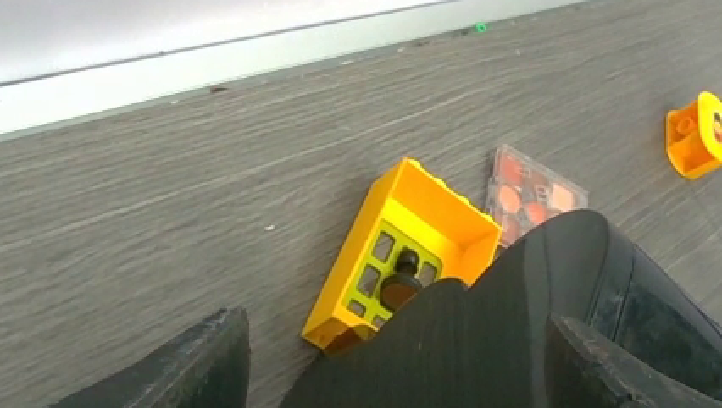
- Give me the depth of the spot at pixel (x=149, y=234).
A: 110 cm
B: 31 cm
C: 17 cm
D: 59 cm
- B
- Which is more close to camera, the spot at pixel (x=238, y=324) or the spot at pixel (x=438, y=19)?
A: the spot at pixel (x=238, y=324)
B: the spot at pixel (x=438, y=19)
- A
- The spot at pixel (x=73, y=185) and the spot at pixel (x=139, y=339): distance?
A: 11 cm
B: 5 cm
C: 7 cm
- C
- Tell me the distance between the camera and the spot at pixel (x=73, y=185).
A: 31 cm
B: 57 cm
- A
- depth of the spot at pixel (x=66, y=330)
A: 95 cm
B: 173 cm
C: 52 cm
D: 28 cm
- D
- Report the depth value at the spot at pixel (x=139, y=339).
A: 54 cm
B: 16 cm
C: 29 cm
D: 9 cm
- C
